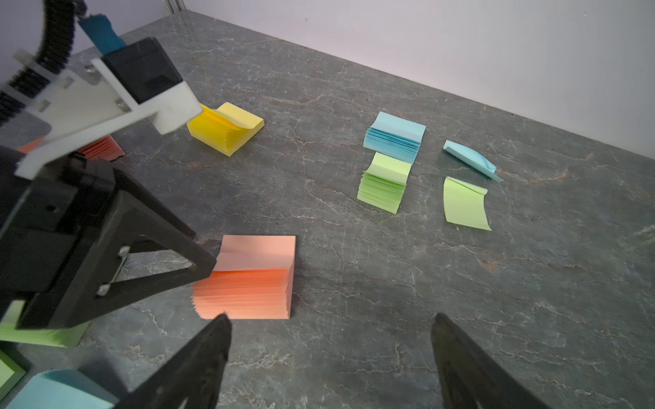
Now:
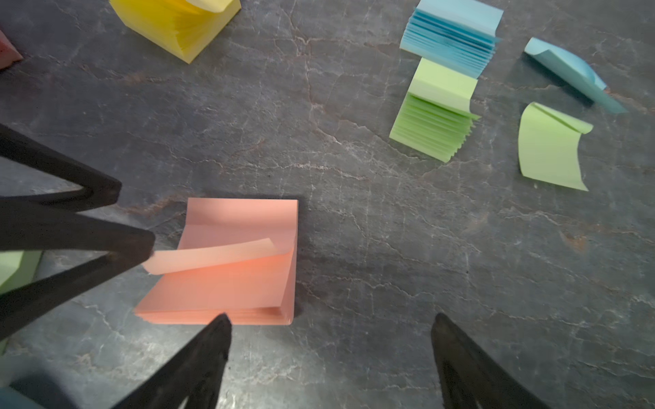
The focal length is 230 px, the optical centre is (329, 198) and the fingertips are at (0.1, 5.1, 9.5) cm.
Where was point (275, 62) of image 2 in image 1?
[284, 155]
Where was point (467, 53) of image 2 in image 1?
[403, 149]
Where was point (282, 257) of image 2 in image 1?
[284, 270]
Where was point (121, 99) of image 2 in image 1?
[183, 177]
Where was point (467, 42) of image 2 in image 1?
[402, 143]
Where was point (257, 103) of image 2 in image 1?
[271, 179]
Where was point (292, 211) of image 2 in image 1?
[291, 243]
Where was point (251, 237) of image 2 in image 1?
[263, 260]
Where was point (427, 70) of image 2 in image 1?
[379, 158]
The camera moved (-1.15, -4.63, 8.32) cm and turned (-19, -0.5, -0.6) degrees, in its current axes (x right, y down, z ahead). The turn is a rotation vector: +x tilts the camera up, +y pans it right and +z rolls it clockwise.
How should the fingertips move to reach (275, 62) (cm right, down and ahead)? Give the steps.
Same point in image 1: (284, 155)
Lens distortion: small
Corrected for the turn = (284, 155) rotated by (19, 0.5, 0.6) degrees = (281, 67)
Shift in x = 281 - 275 = 6 px, too small to triangulate
Estimated depth: about 20.8 cm
Right of the camera: about -4.9 cm
Down from the camera: about -11.5 cm
Offset = (right, down, depth) - fingertips = (-4.9, -11.5, 20.8) - (0.1, 5.1, 9.5) = (-5.0, -16.6, 11.3) cm
Between the fingers? no
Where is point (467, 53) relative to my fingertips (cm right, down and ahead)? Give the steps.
Same point in image 1: (403, 149)
Lens distortion: small
Corrected for the turn = (403, 149) rotated by (19, 0.5, 0.6) degrees = (417, 60)
Shift in x = 417 - 467 = -50 px
Pixels from centre = 417 - 329 = 88 px
Depth = (focal length * move right - pixels from centre * move ahead) / shift = (230 * (-1.15) - 88 * 8.32) / (-50) = (-264.5 - 732.16) / (-50) = -996.66 / (-50) = 19.9 cm
Right of the camera: about 12.0 cm
Down from the camera: about -11.8 cm
Offset = (right, down, depth) - fingertips = (12.0, -11.8, 19.9) - (0.1, 5.1, 9.5) = (11.9, -16.9, 10.4) cm
Between the fingers? no
